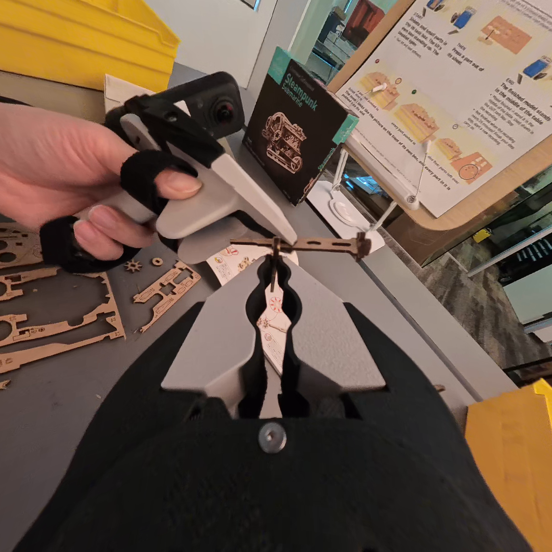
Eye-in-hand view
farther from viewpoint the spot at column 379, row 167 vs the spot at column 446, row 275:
the spot at column 446, row 275
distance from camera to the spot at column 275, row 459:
5 cm
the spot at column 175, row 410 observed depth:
6 cm
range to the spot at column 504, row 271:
410 cm
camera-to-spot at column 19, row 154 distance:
12 cm
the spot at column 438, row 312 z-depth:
50 cm
